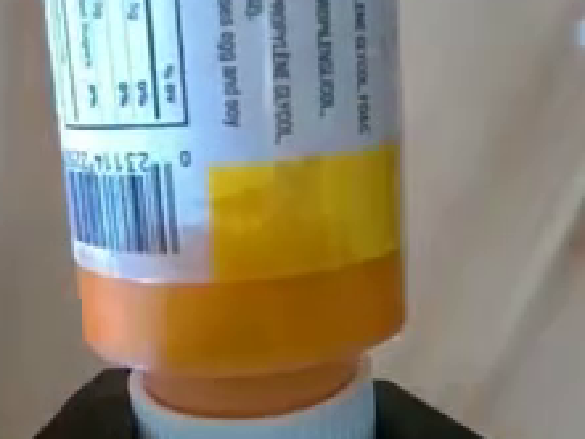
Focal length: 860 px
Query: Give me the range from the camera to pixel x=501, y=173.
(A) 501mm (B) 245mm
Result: (B)
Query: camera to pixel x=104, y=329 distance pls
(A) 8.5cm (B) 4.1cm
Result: (A)
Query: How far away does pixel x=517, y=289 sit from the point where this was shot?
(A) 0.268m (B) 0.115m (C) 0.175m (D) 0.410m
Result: (A)
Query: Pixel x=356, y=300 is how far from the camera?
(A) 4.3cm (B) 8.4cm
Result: (B)
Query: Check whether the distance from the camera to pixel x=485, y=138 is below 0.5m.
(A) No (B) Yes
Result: (B)
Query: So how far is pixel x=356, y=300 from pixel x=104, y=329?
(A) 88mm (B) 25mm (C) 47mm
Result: (B)
